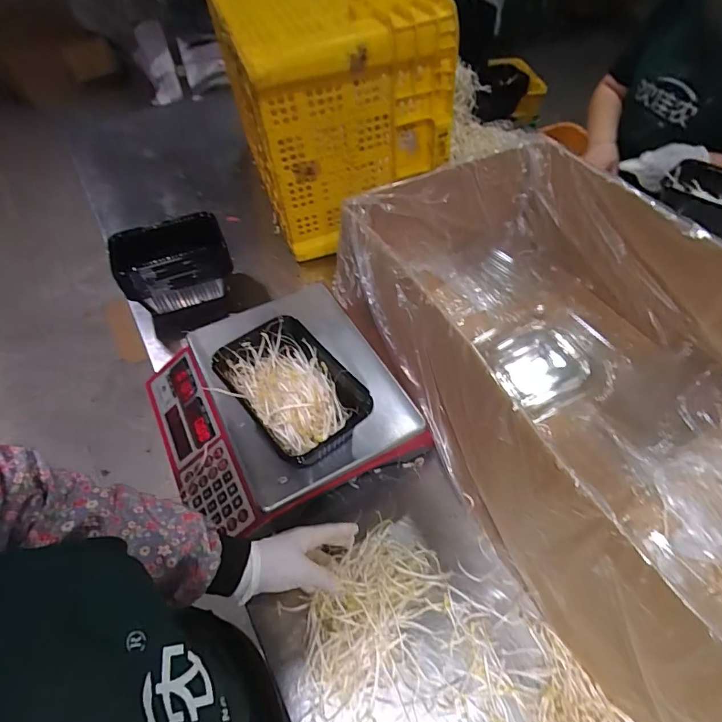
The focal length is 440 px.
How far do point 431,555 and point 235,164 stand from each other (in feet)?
3.422

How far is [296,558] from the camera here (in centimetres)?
44.2

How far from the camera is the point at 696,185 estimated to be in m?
0.770

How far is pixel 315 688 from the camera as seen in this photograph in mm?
461

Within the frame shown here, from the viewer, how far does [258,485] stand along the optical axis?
0.499m

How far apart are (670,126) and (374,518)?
990 millimetres

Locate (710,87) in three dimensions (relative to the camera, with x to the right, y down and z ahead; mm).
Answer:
(671, -525, 850)

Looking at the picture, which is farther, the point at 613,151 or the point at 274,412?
the point at 613,151

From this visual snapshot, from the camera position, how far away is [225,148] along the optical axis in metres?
1.118

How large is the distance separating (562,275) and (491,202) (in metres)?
0.194

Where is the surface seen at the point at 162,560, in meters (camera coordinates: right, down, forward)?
(-0.174, 0.175, 0.389)

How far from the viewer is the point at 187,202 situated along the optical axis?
1.035 meters

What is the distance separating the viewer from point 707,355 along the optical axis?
65.9 cm

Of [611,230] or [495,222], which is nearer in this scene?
[611,230]

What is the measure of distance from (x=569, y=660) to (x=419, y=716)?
6.66 inches

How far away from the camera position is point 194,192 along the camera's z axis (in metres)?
1.040

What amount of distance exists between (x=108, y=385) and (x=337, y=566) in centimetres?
155.1

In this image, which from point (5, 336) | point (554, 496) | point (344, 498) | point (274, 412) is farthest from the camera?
point (5, 336)

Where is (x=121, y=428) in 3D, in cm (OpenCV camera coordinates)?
(-86.9, 24.3, 160.9)

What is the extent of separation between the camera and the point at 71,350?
70.28 inches

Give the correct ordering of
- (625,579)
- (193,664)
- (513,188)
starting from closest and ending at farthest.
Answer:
(193,664), (625,579), (513,188)

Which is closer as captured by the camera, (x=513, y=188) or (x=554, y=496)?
(x=554, y=496)

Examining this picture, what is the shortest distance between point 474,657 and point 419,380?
1.064 feet
